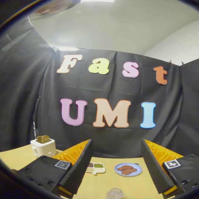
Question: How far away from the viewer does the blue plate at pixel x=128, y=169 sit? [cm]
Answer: 45.7 centimetres

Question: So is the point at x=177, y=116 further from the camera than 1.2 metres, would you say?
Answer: no

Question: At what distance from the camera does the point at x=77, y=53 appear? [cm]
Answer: 114.0 centimetres

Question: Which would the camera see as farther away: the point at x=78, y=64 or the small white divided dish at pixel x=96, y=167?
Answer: the point at x=78, y=64

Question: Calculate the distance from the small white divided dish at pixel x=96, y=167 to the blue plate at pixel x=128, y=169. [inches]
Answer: 8.9 inches

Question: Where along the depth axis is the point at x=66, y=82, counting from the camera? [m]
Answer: 1.056 metres

